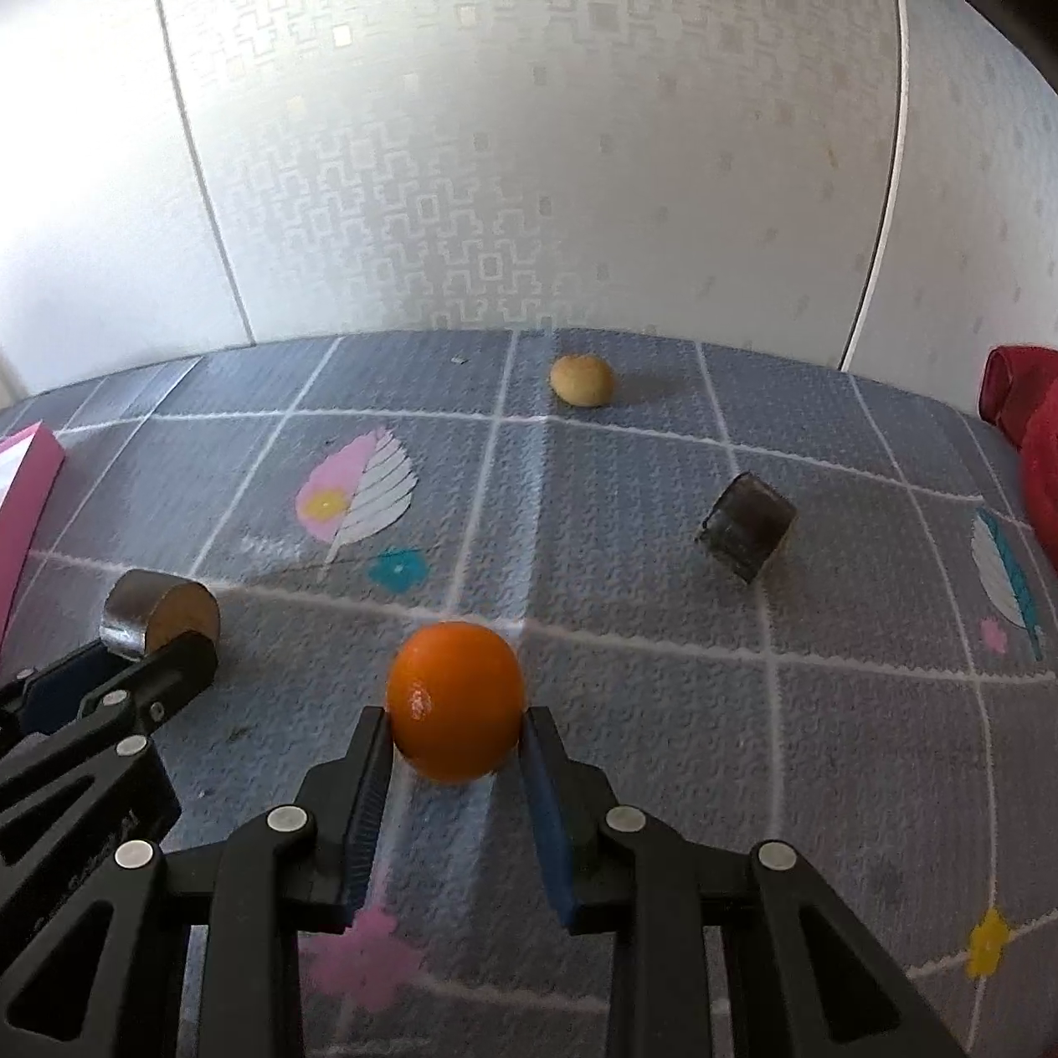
- Is it false that the orange fruit at [454, 685] is closer to the camera than the small yellow fruit at [583, 379]?
= no
- If the orange fruit at [454, 685] gets picked up only if it is not closer to the camera than the small yellow fruit at [583, 379], does the orange fruit at [454, 685] get picked up?
= no
- If someone viewed this photo upside down, would the orange fruit at [454, 685] look higher than the small yellow fruit at [583, 379] to them?
= yes
